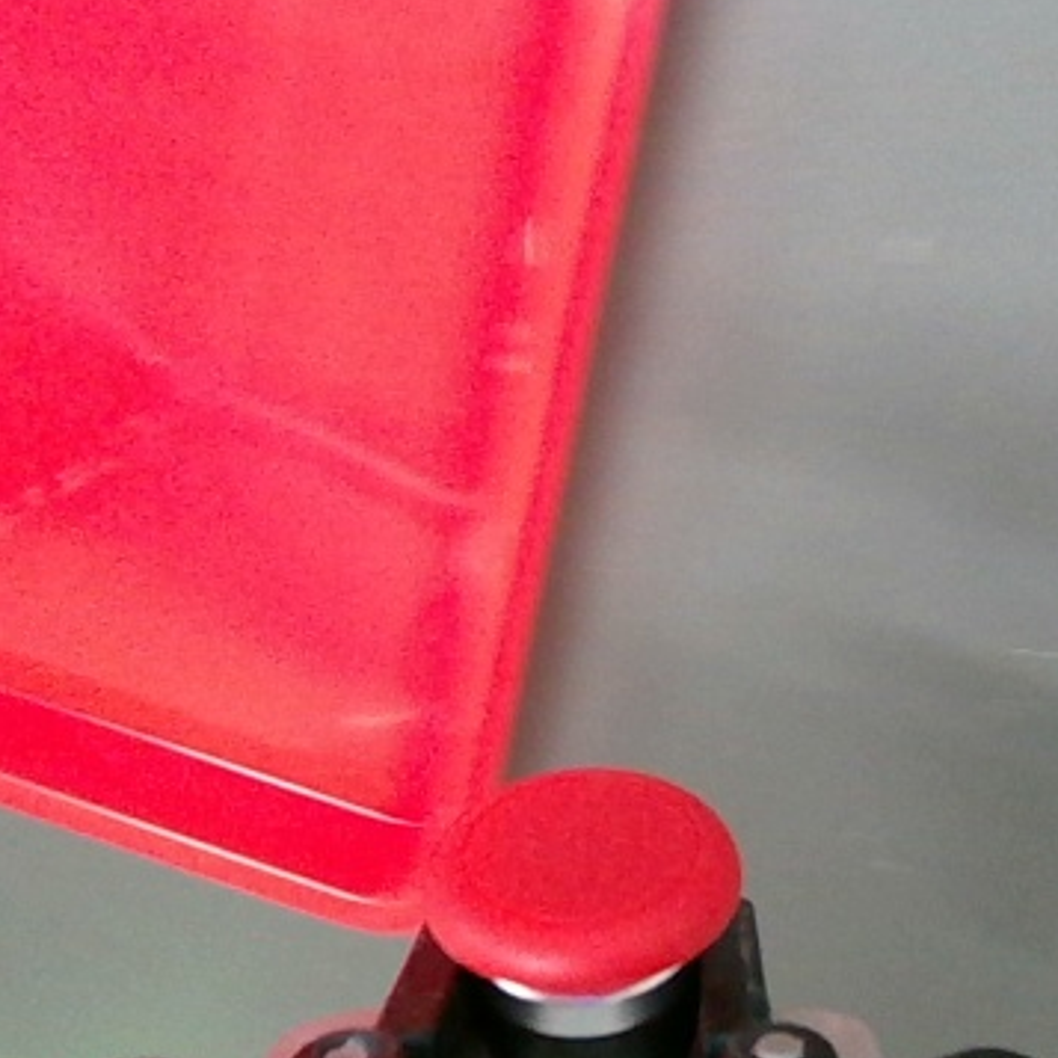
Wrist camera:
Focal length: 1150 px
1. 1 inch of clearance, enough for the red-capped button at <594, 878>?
no
